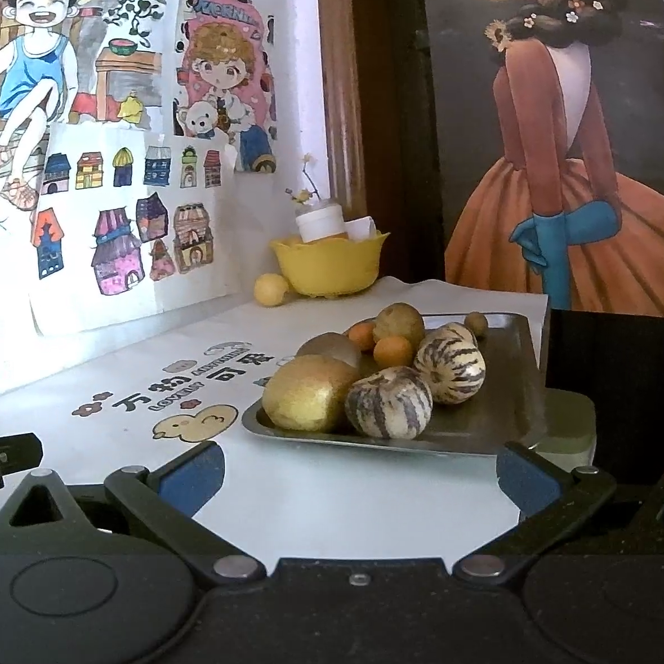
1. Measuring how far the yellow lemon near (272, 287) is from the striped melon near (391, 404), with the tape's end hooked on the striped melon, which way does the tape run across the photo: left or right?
left
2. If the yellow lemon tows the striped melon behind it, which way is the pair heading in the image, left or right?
left
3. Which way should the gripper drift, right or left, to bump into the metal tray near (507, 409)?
right
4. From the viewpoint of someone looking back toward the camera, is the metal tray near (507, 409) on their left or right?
left
